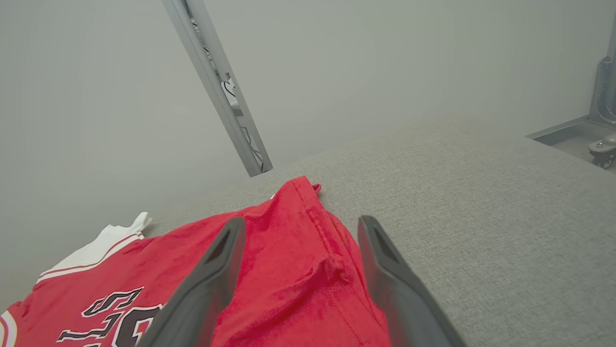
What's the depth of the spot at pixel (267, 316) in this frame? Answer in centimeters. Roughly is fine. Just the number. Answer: 18
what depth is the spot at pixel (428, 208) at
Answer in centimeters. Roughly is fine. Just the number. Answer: 25
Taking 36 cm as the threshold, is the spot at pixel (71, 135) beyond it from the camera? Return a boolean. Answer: true
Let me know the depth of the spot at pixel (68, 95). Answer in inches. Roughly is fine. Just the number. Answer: 24
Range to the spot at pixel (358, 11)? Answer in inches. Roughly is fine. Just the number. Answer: 25
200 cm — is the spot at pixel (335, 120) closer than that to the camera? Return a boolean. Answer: true
